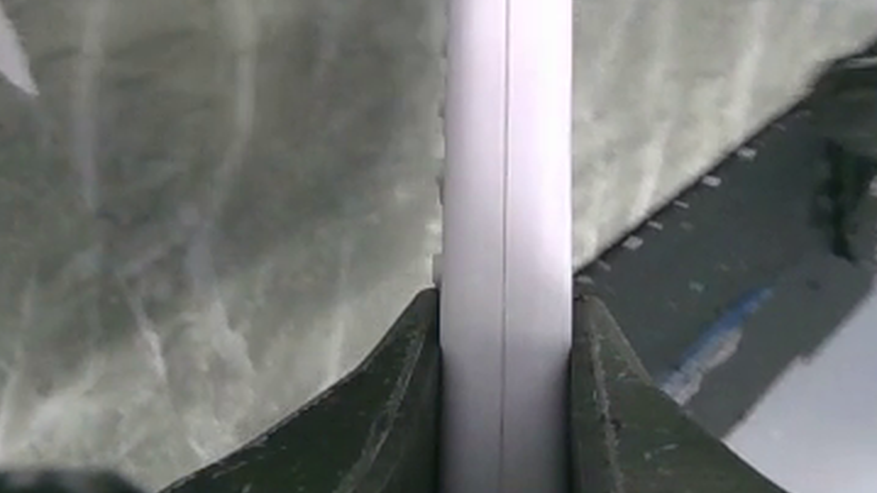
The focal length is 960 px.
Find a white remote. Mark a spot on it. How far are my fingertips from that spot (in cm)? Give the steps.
Where the fingertips would meet: pixel (520, 315), depth ≈ 14.9 cm
White remote: pixel (509, 416), depth ≈ 9.5 cm
Ahead = object depth - fingertip depth = 9.5 - 14.9 = -5.4 cm
Right of the fingertips ≈ 0.1 cm
Down from the fingertips ≈ 0.4 cm
Total distance = √(ahead² + right² + down²) = √((-5.4)² + 0.1² + 0.4²) = 5.4 cm
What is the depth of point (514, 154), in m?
0.119
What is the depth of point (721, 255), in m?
0.327
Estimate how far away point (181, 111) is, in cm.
16.6
